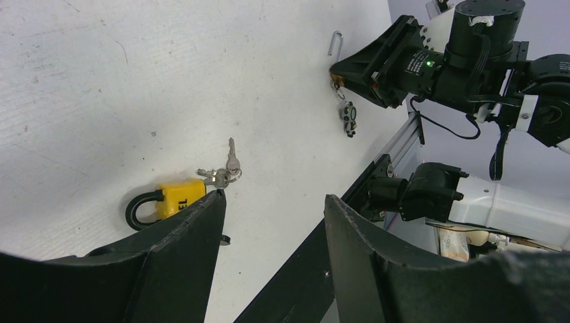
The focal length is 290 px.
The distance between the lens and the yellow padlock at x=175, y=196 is 24.5 centimeters.
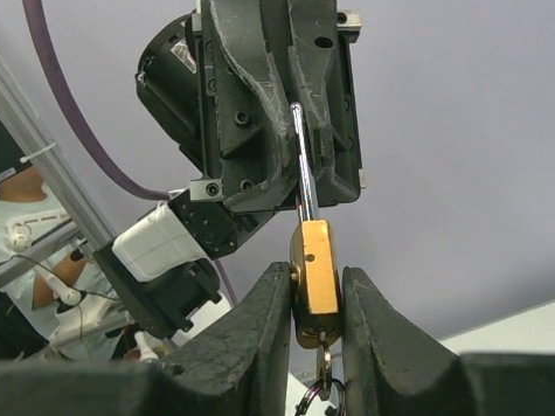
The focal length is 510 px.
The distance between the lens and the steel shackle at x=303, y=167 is 14.5 centimeters.
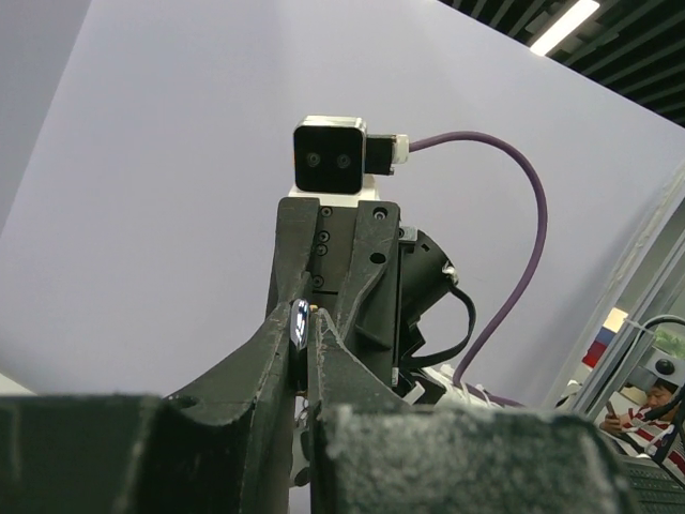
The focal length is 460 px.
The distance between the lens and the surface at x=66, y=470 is 2.9 centimeters.
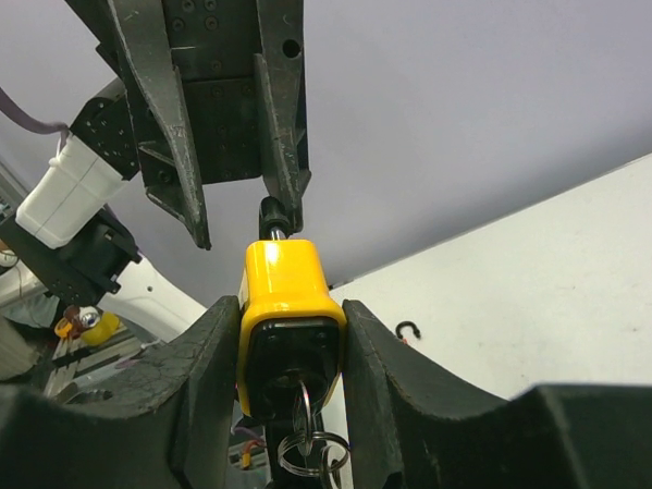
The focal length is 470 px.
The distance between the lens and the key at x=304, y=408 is 12.3 centimeters.
